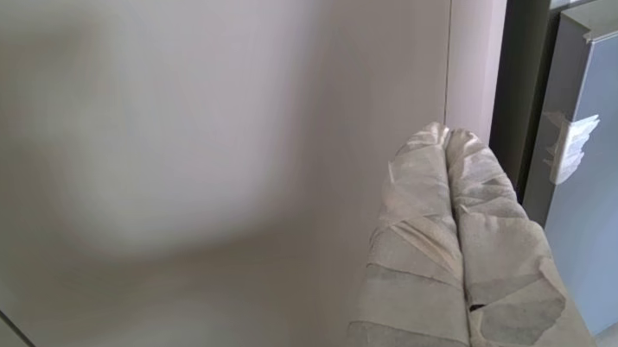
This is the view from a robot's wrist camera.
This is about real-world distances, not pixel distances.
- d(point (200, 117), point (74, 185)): 4.3 in.
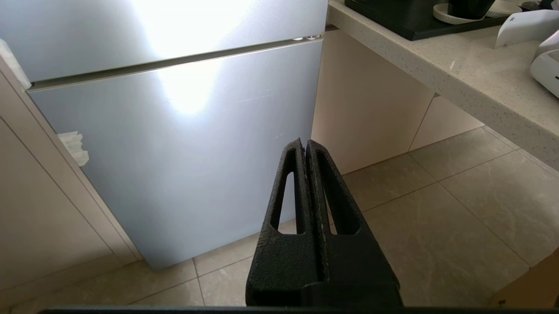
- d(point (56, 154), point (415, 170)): 54.2 in.
